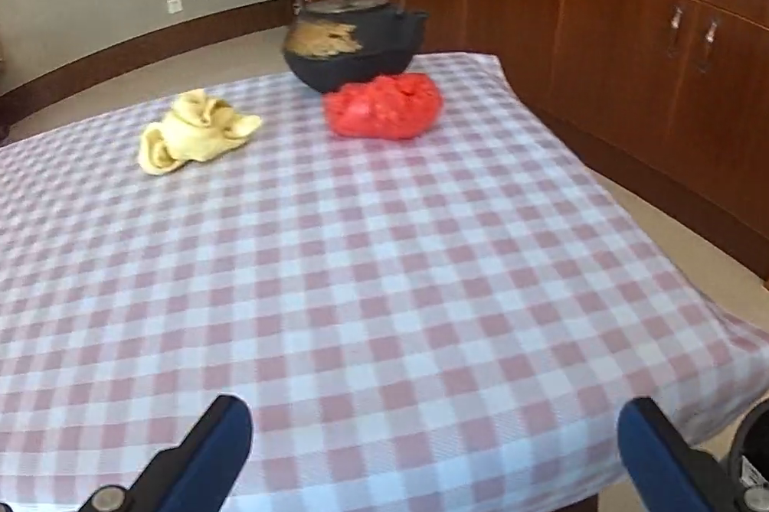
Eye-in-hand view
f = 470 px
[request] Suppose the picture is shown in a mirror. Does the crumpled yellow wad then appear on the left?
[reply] No.
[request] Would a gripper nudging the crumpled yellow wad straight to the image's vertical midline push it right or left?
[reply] Right.
